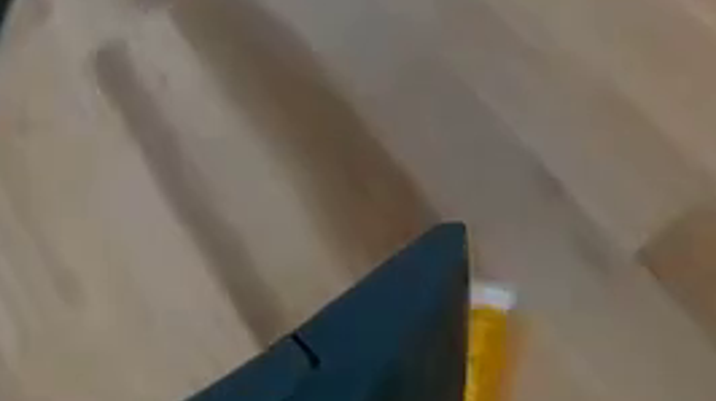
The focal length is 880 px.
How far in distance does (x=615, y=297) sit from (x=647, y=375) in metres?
0.030

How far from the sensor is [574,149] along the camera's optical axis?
13.43 inches

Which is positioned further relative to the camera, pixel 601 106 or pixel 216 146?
pixel 216 146

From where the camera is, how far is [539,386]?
0.314m

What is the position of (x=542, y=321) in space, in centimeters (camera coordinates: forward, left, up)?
(32.1, -6.8, -4.5)

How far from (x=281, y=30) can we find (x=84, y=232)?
0.122 metres

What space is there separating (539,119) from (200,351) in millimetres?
162

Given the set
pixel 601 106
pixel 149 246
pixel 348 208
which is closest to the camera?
pixel 601 106

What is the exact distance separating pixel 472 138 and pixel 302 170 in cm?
7.4

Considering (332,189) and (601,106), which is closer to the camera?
(601,106)

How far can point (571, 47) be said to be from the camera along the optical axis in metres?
0.358

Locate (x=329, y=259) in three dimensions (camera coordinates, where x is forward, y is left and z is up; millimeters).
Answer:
(363, 10, -23)

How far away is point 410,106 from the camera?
37.6 cm

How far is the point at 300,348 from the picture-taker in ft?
0.247

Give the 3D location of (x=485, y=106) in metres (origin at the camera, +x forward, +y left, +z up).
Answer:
(0.363, -0.054, 0.040)

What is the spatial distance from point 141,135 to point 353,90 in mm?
101

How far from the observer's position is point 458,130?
363 mm

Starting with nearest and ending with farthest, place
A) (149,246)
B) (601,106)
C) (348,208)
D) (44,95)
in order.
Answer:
(601,106)
(348,208)
(149,246)
(44,95)

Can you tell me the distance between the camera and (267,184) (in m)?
0.387

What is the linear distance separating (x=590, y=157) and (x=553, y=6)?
0.075 metres

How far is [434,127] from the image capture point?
0.368 m

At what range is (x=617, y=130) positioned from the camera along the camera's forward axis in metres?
0.337

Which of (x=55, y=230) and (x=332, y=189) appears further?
(x=55, y=230)
